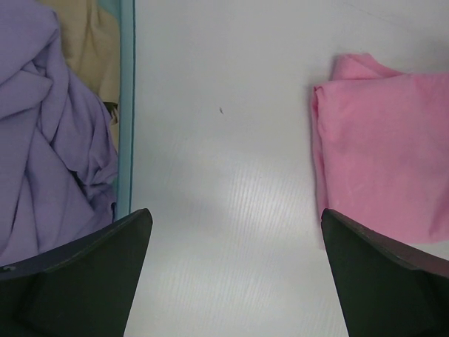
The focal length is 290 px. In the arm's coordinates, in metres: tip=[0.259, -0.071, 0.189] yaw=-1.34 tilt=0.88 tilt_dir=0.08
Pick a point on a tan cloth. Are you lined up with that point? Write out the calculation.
Tan cloth: pixel (89, 44)
Spot straight below the gripper: (209, 194)
Error right in the image ≈ -0.115 m
Error up in the image ≈ 0.144 m
Image right, in the arm's axes = (cos(yaw), sin(yaw)) = (cos(-1.34), sin(-1.34)) = (0.229, -0.973)
Image up, in the arm's axes = (-sin(yaw), cos(yaw)) = (0.973, 0.229)
Move = error right × image right + error up × image up = -0.115 × (0.229, -0.973) + 0.144 × (0.973, 0.229) = (0.114, 0.145) m
New position = tip + move = (0.259, -0.071) + (0.114, 0.145) = (0.373, 0.074) m
Distance to move = √(0.114² + 0.145²) = 0.184 m
Lined up (within 0.02 m)? 0.184 ≥ 0.02, so no
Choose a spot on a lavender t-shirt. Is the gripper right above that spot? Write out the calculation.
Lavender t-shirt: pixel (44, 141)
Spot straight below the gripper: (209, 194)
Error right in the image ≈ -0.148 m
Error up in the image ≈ 0.050 m
Image right, in the arm's axes = (cos(yaw), sin(yaw)) = (cos(-1.34), sin(-1.34)) = (0.229, -0.973)
Image up, in the arm's axes = (-sin(yaw), cos(yaw)) = (0.973, 0.229)
Move = error right × image right + error up × image up = -0.148 × (0.229, -0.973) + 0.050 × (0.973, 0.229) = (0.015, 0.155) m
New position = tip + move = (0.259, -0.071) + (0.015, 0.155) = (0.274, 0.084) m
Distance to move = √(0.015² + 0.155²) = 0.156 m
Lined up (within 0.02 m)? 0.156 ≥ 0.02, so no
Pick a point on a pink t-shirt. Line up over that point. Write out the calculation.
Pink t-shirt: pixel (392, 170)
Spot straight below the gripper: (209, 194)
Error right in the image ≈ 0.215 m
Error up in the image ≈ 0.027 m
Image right, in the arm's axes = (cos(yaw), sin(yaw)) = (cos(-1.34), sin(-1.34)) = (0.229, -0.973)
Image up, in the arm's axes = (-sin(yaw), cos(yaw)) = (0.973, 0.229)
Move = error right × image right + error up × image up = 0.215 × (0.229, -0.973) + 0.027 × (0.973, 0.229) = (0.076, -0.203) m
New position = tip + move = (0.259, -0.071) + (0.076, -0.203) = (0.335, -0.274) m
Distance to move = √(0.076² + (-0.203)²) = 0.217 m
Already lined up (within 0.02 m)? 0.217 ≥ 0.02, so no
